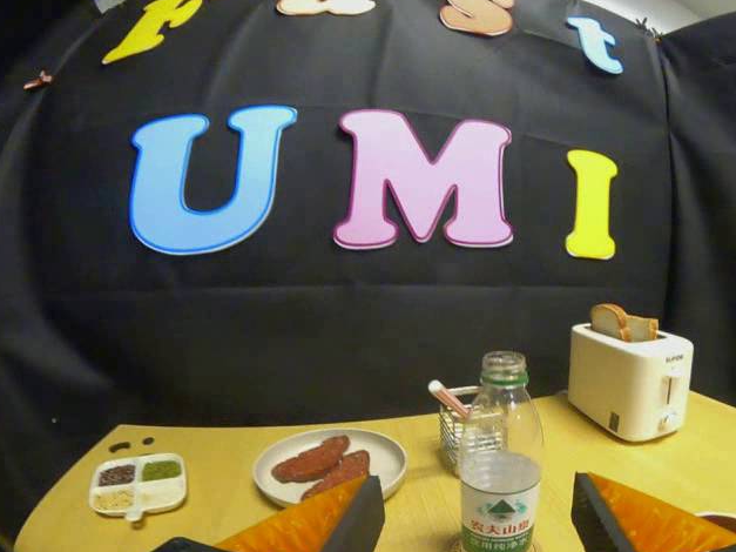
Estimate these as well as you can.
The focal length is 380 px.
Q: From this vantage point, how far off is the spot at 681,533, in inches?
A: about 2.1 inches
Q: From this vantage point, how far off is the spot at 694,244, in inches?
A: about 30.6 inches
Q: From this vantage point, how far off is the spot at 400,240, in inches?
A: about 27.1 inches
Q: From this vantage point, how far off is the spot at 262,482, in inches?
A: about 15.2 inches
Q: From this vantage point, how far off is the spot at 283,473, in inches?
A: about 16.0 inches
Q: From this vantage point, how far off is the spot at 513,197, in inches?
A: about 28.9 inches
